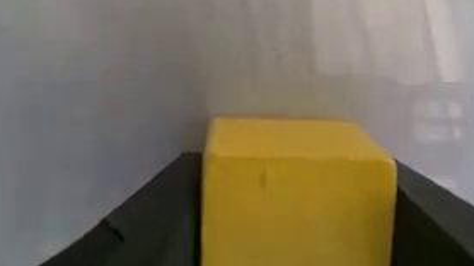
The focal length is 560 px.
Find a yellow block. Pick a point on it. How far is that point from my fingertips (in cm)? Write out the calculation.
Where the fingertips would meet: pixel (283, 179), depth ≈ 10.9 cm
Yellow block: pixel (299, 176), depth ≈ 8.5 cm
Forward = object depth − fingertip depth = 8.5 − 10.9 = -2.4 cm
Right of the fingertips ≈ 0.0 cm
Down from the fingertips ≈ -0.5 cm
Total distance = √(forward² + right² + down²) = √((-2.4)² + 0.0² + (-0.5)²) = 2.5 cm
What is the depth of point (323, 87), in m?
0.12
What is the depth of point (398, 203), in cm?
8.6
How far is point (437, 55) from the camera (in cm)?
11.4
